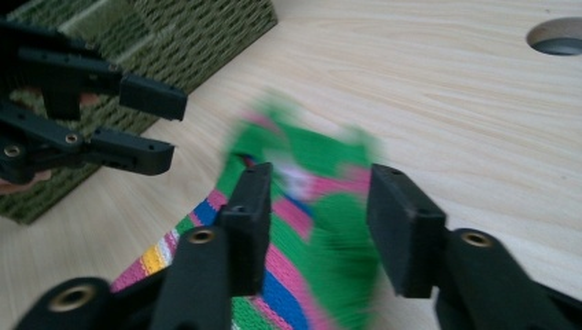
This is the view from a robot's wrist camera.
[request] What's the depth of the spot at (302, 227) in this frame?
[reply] 0.193 m
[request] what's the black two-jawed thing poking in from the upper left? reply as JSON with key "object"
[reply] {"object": "gripper"}
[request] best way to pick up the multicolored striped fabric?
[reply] pinch a fold gently, don't snag it
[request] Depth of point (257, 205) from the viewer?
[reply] 0.078 m
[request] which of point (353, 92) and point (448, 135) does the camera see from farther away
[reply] point (353, 92)
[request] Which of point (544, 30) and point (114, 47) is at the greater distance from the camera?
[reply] point (114, 47)
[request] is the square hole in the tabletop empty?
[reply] the hole is round, not square
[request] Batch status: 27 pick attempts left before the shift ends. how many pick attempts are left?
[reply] 27 pick attempts
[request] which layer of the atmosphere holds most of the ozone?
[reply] the stratosphere
